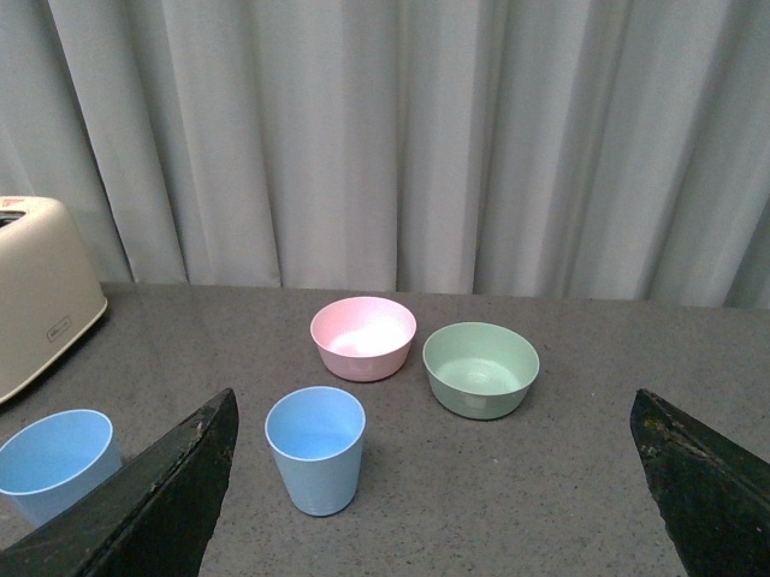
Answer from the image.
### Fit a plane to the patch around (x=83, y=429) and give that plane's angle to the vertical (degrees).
18 deg.

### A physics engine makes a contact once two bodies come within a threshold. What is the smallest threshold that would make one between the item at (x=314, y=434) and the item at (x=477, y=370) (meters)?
0.100 metres.

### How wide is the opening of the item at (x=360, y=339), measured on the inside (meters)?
0.117 metres.

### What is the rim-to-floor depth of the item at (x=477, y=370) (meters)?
0.042 metres.

